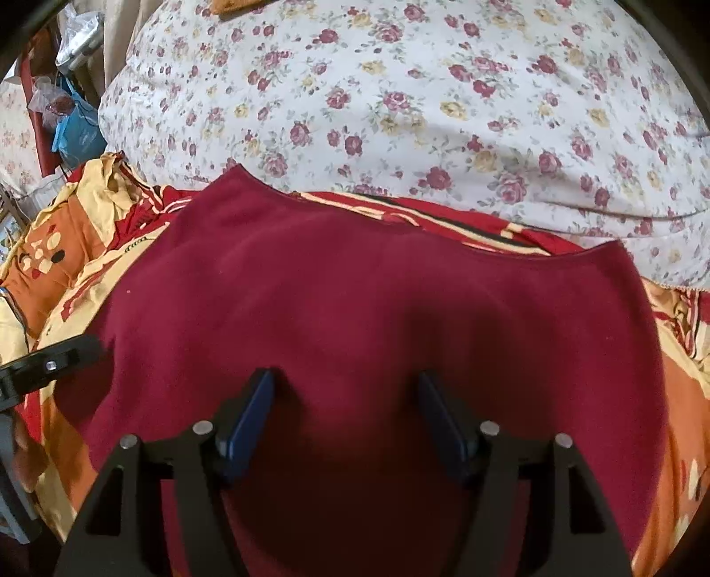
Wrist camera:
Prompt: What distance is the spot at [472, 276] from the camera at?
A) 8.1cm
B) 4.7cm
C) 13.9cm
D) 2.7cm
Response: C)

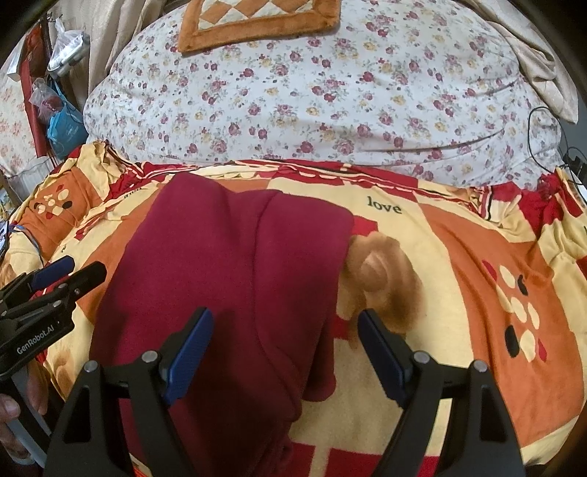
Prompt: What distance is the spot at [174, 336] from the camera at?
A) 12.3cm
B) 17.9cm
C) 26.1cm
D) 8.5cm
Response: D)

